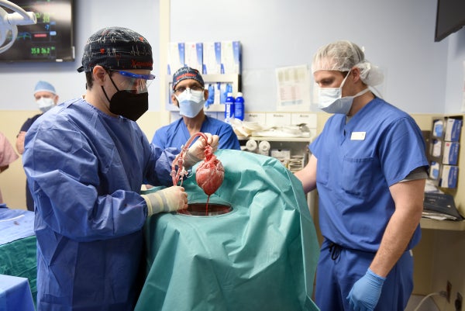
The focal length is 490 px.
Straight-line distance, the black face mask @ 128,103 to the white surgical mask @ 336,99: 2.4 feet.
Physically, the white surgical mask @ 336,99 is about 0.6 feet in length.
